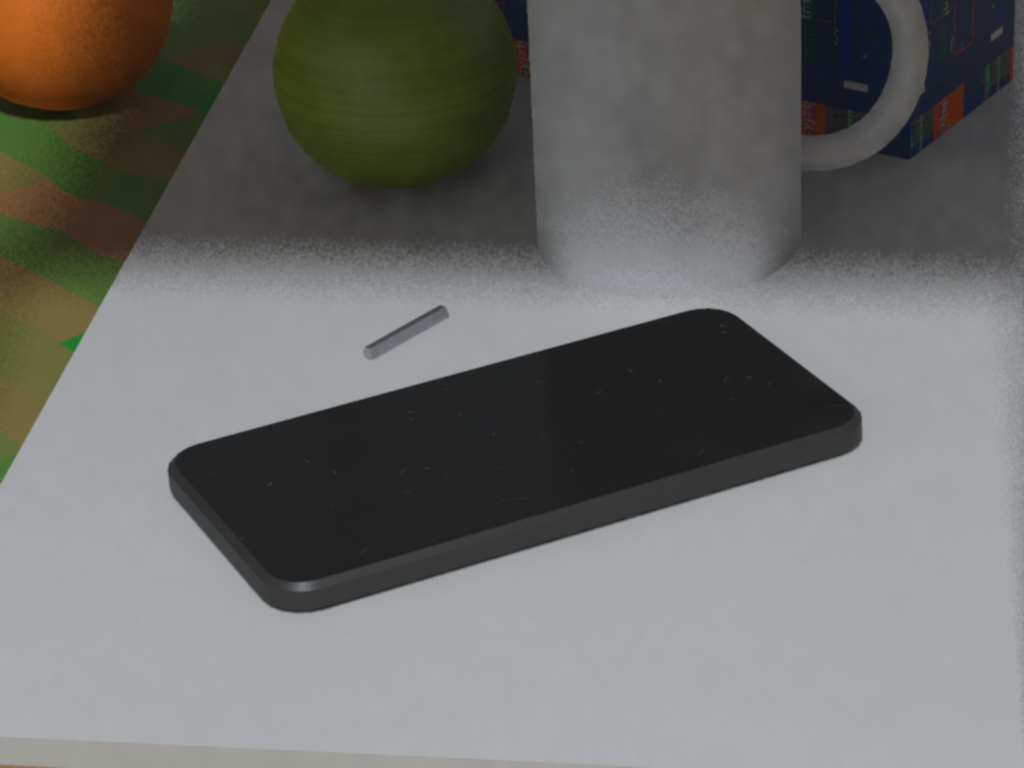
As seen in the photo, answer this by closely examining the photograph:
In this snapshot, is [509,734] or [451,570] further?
[451,570]

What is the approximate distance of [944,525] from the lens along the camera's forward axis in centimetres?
78.5

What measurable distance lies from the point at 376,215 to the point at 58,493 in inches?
6.73

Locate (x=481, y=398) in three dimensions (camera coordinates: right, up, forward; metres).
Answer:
(-0.008, -0.004, 0.834)

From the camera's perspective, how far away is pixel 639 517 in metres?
0.79

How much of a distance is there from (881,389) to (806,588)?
0.10 metres

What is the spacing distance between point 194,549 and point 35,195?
0.23 metres

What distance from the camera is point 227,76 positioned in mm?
1068

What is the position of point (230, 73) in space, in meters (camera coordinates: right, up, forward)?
(-0.089, 0.098, 1.051)

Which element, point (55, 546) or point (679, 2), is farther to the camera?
point (679, 2)

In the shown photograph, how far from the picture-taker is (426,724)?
72.0 cm

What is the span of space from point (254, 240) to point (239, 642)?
0.21 m

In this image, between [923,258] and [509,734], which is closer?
[509,734]

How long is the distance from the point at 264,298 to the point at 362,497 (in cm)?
13.0

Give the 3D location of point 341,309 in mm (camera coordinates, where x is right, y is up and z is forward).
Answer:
(-46, 20, 900)

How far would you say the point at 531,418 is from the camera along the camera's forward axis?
823 mm

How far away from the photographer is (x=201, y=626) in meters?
0.76

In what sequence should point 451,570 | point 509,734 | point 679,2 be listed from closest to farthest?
point 509,734 < point 451,570 < point 679,2

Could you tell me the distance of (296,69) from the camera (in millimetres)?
939

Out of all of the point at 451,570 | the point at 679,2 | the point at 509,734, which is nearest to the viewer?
the point at 509,734

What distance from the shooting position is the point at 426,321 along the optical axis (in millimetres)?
885

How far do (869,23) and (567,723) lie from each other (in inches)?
12.26

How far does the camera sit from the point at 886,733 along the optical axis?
709 mm
